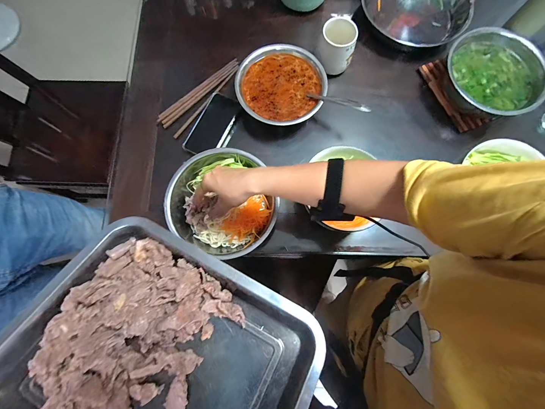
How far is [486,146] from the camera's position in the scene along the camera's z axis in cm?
51.1

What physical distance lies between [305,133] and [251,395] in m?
0.51

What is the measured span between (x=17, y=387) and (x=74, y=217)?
59.7 centimetres

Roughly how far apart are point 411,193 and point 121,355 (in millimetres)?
348

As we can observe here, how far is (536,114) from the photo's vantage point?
2.007 feet

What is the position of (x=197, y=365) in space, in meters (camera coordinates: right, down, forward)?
(-0.080, 0.171, 0.260)

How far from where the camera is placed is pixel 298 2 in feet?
2.20

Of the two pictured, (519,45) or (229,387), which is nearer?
(229,387)

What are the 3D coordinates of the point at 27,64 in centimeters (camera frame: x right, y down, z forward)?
(-162.5, -92.7, 161.4)

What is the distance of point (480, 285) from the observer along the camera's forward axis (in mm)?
219

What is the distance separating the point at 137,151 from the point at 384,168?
54.1cm

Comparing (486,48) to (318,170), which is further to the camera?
(486,48)

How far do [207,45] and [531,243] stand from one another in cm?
82.2

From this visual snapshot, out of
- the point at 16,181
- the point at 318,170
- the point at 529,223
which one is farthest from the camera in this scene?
the point at 16,181

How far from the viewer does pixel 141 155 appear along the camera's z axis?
57.5cm

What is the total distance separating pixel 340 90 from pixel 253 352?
651 mm

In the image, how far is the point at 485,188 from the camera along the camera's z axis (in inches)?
8.32

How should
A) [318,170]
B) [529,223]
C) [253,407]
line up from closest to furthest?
[529,223] → [253,407] → [318,170]

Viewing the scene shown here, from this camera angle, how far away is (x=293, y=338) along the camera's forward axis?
28.3 cm

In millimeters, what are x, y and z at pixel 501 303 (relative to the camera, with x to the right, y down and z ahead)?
(182, 79, 195)

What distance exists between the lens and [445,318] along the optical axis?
232 mm

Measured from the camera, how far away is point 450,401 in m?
0.20

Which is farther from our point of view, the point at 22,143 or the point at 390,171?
the point at 22,143
